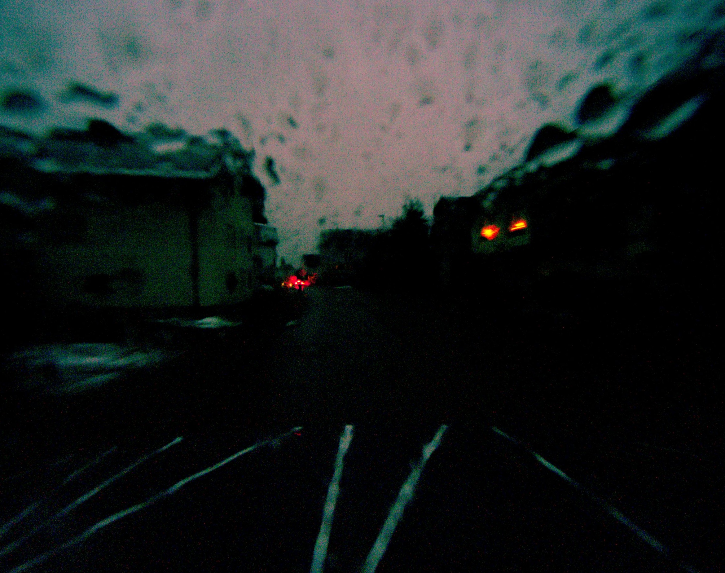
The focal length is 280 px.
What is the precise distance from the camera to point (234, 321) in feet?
38.2

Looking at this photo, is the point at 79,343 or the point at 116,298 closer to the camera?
the point at 79,343

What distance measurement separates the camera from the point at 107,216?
37.1 ft

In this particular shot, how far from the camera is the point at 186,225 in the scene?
11926 mm

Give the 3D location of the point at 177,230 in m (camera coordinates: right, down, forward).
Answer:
(-8.10, -2.45, 11.88)

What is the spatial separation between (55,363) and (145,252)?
24.6ft

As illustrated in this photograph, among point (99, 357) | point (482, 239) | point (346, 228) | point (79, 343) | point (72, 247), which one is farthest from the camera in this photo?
point (346, 228)

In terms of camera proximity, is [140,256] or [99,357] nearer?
[99,357]

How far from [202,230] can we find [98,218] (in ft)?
13.3

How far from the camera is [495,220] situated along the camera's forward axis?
17277mm

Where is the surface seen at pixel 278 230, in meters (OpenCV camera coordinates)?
(-11.09, -7.37, 36.24)

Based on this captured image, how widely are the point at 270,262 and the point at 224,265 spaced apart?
62.2 feet

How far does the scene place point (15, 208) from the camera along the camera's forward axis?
10.7 meters

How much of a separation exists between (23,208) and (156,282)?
5709 millimetres

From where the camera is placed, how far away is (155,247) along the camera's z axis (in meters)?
11.7

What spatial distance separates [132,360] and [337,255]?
63944 millimetres

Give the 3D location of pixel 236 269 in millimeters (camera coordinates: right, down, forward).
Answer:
(-7164, -945, 15649)

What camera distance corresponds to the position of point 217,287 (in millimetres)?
12384

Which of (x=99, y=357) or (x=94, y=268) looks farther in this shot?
(x=94, y=268)

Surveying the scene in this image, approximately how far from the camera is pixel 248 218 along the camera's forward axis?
754 inches

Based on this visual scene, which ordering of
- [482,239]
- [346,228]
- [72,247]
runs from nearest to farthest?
[72,247] → [482,239] → [346,228]

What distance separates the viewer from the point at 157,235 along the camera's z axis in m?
11.7

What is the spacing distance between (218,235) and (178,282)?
2642mm
